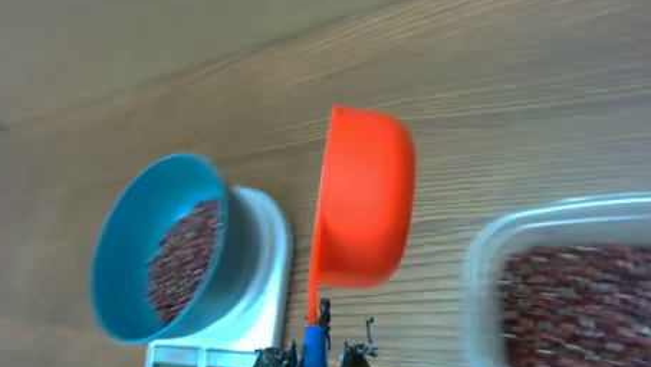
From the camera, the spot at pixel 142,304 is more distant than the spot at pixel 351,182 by 12 inches.
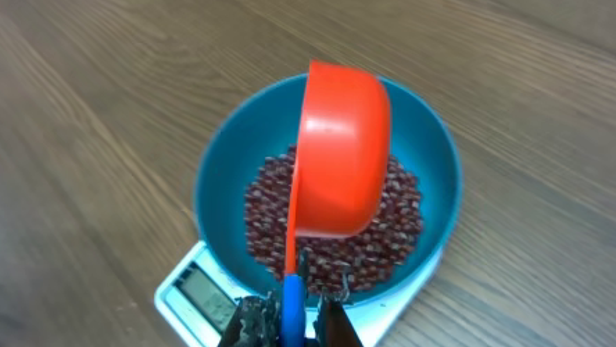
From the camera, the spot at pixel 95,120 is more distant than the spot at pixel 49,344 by 4 inches.
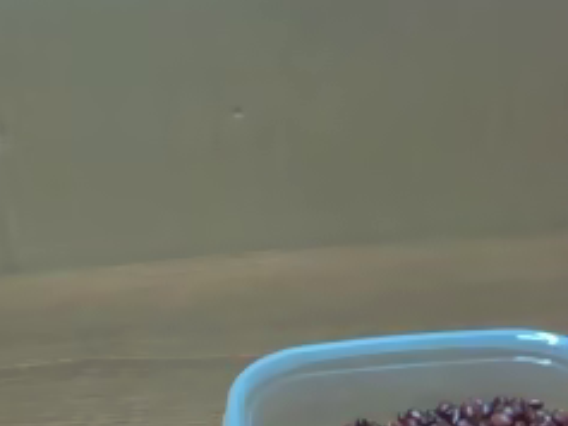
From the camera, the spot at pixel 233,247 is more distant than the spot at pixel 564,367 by 11 inches.
